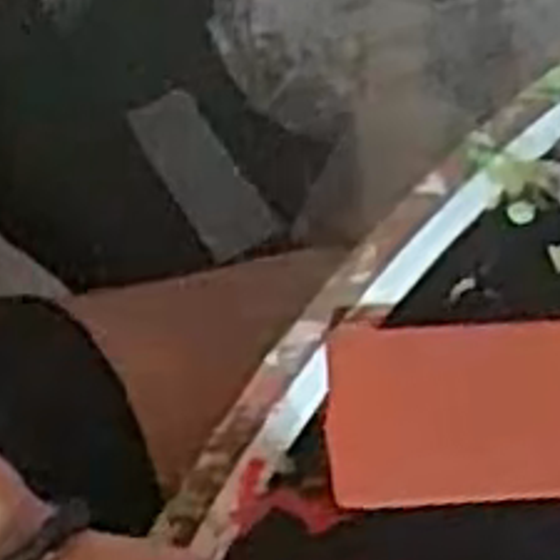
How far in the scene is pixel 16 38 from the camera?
80.4cm

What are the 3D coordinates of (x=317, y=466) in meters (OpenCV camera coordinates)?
(0.010, 0.050, 0.410)

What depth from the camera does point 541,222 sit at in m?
0.446

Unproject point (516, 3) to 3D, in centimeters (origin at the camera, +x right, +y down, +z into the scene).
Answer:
(11.5, -13.4, 71.6)

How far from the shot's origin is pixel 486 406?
1.371 feet

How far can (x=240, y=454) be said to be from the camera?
1.356ft

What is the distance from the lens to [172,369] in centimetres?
48.3

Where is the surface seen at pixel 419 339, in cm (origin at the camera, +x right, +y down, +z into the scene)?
(4.0, 1.7, 42.7)

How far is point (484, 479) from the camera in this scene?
1.339 ft

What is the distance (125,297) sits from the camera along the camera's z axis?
519mm

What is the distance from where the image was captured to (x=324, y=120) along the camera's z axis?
72.9 cm

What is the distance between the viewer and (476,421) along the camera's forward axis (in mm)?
416

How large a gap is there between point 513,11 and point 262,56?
0.415 feet
